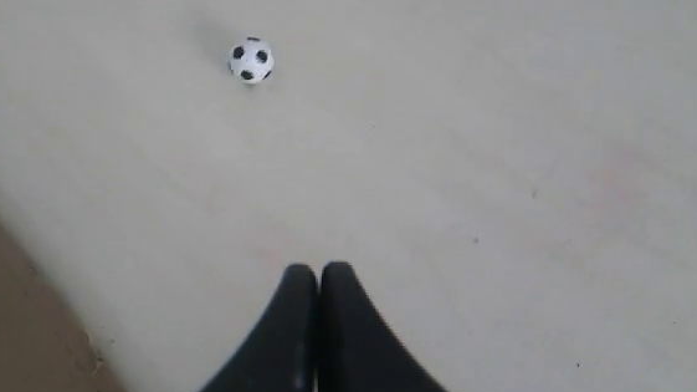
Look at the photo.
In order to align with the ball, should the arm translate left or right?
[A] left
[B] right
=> [A] left
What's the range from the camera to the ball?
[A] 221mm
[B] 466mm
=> [B] 466mm
